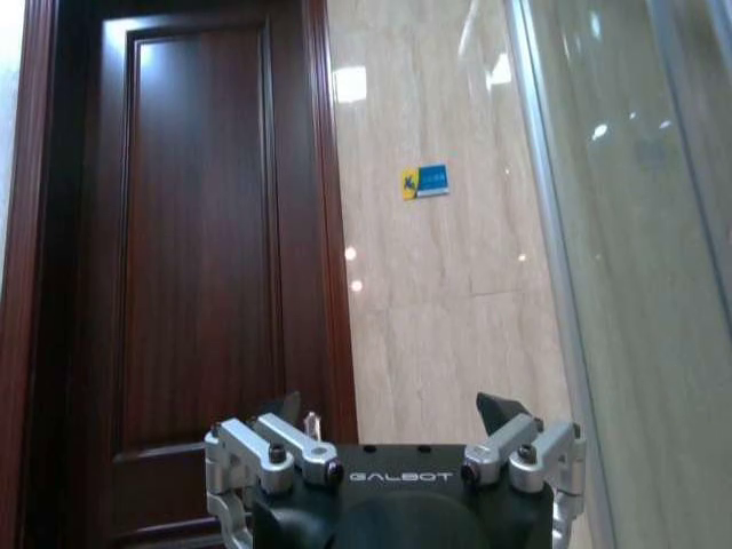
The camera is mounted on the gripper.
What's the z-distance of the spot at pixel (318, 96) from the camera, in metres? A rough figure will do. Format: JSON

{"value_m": 1.01}

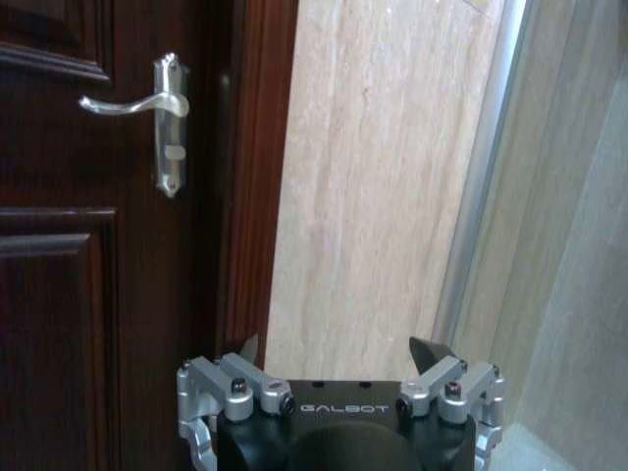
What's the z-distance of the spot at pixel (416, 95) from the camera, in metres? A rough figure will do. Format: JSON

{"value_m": 0.59}

